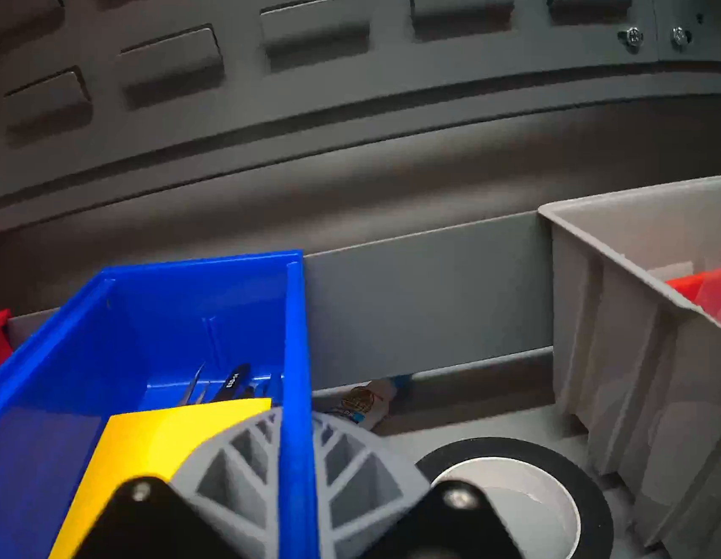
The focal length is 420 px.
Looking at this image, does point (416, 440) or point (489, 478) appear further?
point (416, 440)

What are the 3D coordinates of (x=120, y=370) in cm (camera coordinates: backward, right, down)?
(-19.4, -12.3, 4.7)

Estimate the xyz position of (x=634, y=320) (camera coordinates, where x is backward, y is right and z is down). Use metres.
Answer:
(-0.159, 0.107, 0.015)

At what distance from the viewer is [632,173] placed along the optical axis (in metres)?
0.27

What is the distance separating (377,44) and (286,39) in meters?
0.04

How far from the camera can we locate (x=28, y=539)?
104 mm

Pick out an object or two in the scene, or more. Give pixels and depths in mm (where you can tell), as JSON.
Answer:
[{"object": "blue bin", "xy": [91, 407], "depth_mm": 163}, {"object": "yellow card", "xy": [144, 453]}]

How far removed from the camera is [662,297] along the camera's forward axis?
0.444 feet

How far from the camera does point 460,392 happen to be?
0.33 m

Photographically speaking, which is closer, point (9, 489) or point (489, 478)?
point (9, 489)

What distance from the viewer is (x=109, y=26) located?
17.7cm

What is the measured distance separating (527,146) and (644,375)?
0.15 m

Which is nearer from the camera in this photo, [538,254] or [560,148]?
[538,254]

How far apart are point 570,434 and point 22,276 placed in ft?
1.25

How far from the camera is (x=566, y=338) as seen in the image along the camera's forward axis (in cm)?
22.3

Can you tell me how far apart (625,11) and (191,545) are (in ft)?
0.97

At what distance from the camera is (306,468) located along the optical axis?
89 millimetres

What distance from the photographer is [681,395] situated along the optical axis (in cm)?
13.8
